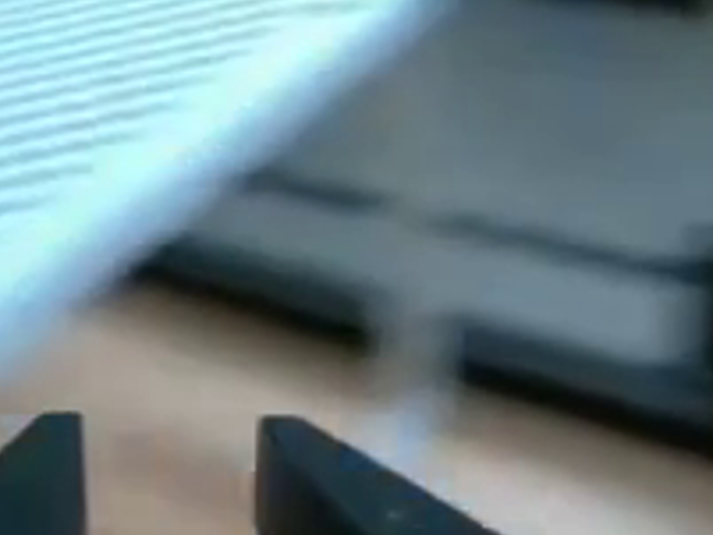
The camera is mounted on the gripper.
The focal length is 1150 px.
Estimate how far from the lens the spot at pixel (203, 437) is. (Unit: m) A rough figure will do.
~0.42 m

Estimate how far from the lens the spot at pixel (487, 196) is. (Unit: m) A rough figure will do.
~2.25 m

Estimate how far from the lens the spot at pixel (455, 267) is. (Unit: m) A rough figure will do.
~2.06 m

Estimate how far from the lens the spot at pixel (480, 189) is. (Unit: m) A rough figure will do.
~2.28 m

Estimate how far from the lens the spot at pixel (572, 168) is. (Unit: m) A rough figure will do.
~2.32 m

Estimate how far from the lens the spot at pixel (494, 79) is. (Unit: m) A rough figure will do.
~2.67 m

